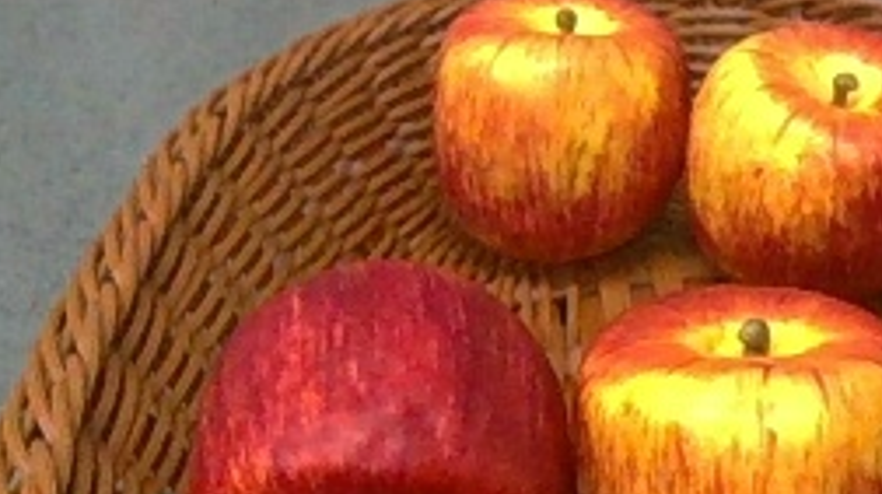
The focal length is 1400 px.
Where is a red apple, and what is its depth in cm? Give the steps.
Pixel: (561, 85)
Edges: (435, 124), (684, 124)
Apparent span = 684 − 435 = 249 px
Actual span ≈ 6.5 cm
Depth = focal length × actual span ÷ apparent span = 1400 × 6.5 ÷ 249 = 36.5 cm
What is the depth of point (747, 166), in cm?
34.3
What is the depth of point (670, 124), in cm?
37.0
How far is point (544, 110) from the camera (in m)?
0.35
